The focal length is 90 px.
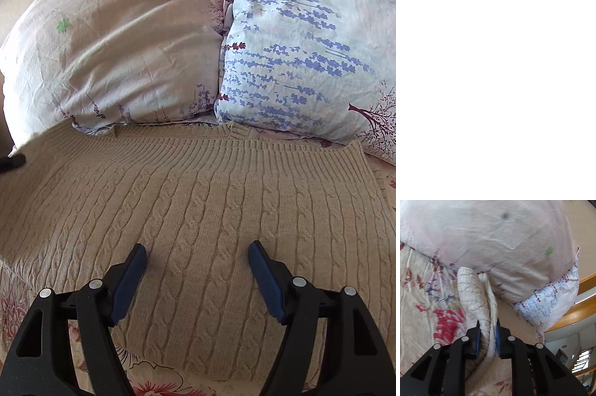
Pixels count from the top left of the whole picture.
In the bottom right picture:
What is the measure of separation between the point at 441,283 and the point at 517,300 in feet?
0.786

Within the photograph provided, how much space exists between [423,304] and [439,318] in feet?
0.121

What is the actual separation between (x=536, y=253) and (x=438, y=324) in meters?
0.219

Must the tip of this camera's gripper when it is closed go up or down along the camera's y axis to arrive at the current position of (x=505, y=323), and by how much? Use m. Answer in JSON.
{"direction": "down", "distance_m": 0.043}

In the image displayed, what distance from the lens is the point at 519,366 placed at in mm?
49

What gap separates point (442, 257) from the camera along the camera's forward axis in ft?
0.437

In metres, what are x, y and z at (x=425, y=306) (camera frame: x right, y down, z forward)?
(-0.119, 0.013, 0.117)

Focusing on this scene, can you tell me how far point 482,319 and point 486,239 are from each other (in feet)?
0.367

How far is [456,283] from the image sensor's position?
185 mm

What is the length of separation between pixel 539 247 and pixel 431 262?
0.706 ft

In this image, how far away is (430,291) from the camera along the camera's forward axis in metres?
0.133

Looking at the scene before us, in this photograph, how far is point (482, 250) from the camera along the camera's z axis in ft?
0.428

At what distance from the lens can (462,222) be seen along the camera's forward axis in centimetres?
8.8

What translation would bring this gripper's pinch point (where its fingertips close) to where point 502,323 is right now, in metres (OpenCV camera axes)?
(0.028, 0.039, 0.136)

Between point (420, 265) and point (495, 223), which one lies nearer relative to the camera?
point (495, 223)

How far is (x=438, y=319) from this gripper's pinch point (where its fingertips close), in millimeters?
86

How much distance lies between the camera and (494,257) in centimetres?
14.6

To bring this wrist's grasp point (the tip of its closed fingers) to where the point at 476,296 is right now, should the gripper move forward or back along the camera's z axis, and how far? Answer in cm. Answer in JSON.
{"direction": "back", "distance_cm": 2.0}

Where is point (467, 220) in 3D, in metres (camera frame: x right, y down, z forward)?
(-0.037, -0.105, 0.088)

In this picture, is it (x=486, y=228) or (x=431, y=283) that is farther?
(x=431, y=283)

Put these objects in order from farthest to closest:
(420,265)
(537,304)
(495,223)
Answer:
(537,304) → (420,265) → (495,223)

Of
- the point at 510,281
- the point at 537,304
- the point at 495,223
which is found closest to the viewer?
the point at 495,223

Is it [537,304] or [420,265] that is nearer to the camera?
[420,265]

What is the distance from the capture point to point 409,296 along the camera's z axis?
3.84 inches

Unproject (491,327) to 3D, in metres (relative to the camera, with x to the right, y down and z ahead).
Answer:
(-0.007, 0.036, 0.107)

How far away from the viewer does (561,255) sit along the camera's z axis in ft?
0.572

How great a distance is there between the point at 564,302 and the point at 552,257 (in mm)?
330
